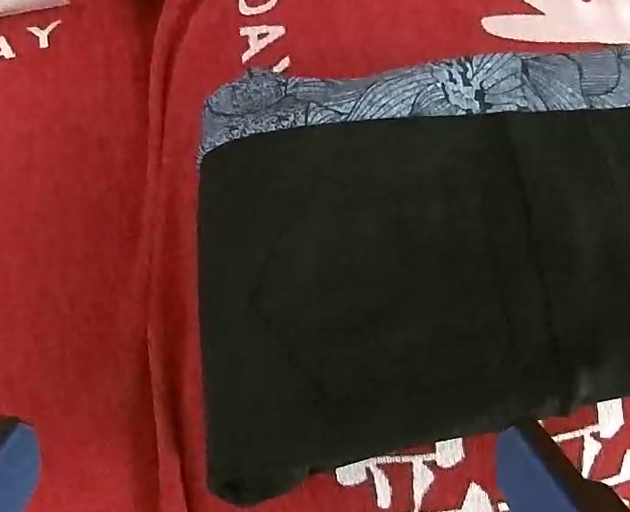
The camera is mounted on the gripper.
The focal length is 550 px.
**What's the depth to the spot at (99, 468)? Round it.**
About 31 centimetres.

**Is distance camera to the spot at (64, 510) smaller than 10 centimetres?**
no

**Looking from the camera, how much further away is the spot at (155, 101) than the spot at (629, 103)? Round it.**
11 centimetres behind.

**How far from the camera would you say the spot at (412, 9) is? Round it.**
Approximately 38 centimetres.

**The spot at (442, 118) — depth? Round it.**
28 centimetres from the camera.

